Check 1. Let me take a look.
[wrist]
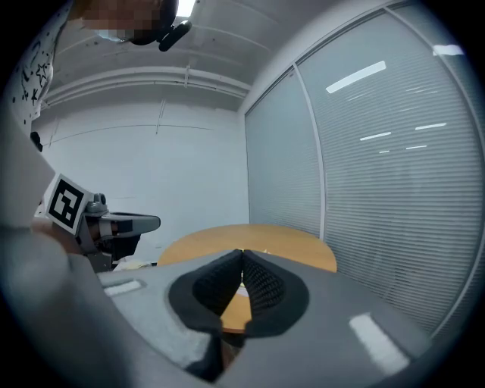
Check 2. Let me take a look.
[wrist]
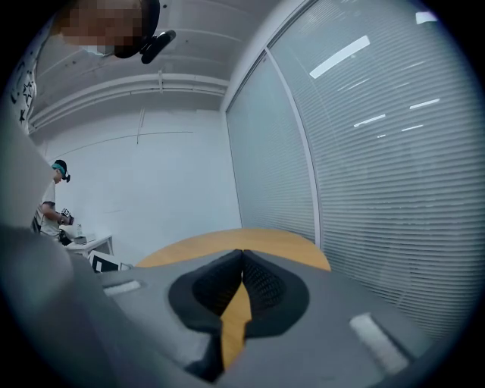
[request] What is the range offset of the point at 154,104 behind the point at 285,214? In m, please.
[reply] 0.58
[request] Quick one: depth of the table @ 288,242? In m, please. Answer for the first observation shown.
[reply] 0.67
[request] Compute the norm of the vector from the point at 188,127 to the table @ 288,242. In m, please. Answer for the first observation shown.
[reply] 2.09
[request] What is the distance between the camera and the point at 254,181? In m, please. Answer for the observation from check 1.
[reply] 1.60
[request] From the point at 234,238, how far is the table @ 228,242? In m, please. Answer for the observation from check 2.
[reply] 0.09
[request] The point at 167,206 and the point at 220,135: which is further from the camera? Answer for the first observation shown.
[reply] point at 220,135
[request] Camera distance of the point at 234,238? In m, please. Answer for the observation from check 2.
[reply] 0.82
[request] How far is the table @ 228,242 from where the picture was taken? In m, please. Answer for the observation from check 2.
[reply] 0.74
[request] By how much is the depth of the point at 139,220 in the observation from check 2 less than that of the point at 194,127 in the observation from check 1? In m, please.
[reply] 0.43
